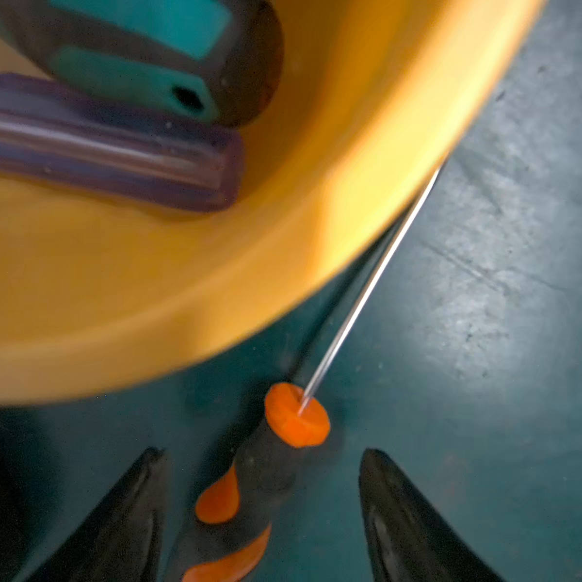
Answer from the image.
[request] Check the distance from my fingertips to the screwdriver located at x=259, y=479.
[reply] approx. 7 millimetres
